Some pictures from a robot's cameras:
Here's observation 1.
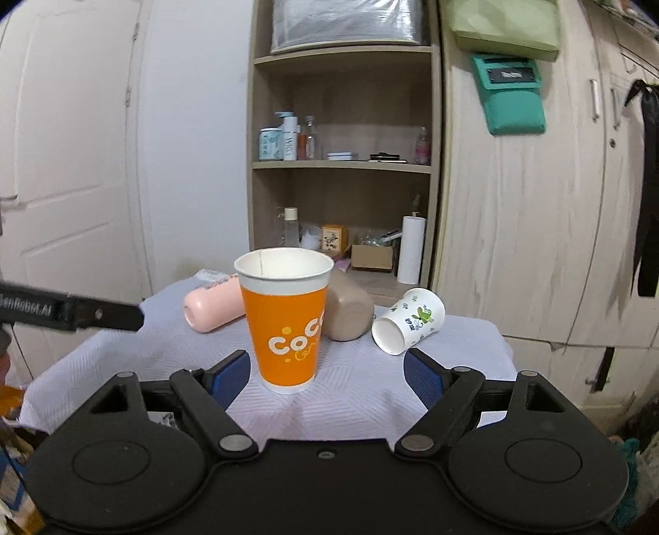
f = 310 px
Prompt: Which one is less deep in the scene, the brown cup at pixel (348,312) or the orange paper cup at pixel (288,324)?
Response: Between the brown cup at pixel (348,312) and the orange paper cup at pixel (288,324), the one more in the foreground is the orange paper cup.

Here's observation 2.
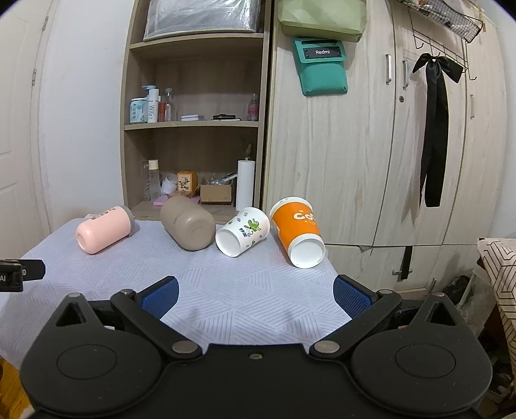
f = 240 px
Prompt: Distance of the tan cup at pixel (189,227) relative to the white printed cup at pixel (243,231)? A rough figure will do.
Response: The straight-line distance between the white printed cup at pixel (243,231) and the tan cup at pixel (189,227) is 87 mm.

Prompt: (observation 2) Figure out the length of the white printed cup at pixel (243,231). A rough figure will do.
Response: In real life, the white printed cup at pixel (243,231) is about 101 mm long.

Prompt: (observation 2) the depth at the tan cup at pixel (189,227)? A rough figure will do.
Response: The camera's distance to the tan cup at pixel (189,227) comes out to 377 mm.

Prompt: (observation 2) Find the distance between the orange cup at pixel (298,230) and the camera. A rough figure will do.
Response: Seen from the camera, the orange cup at pixel (298,230) lies at a depth of 376 mm.

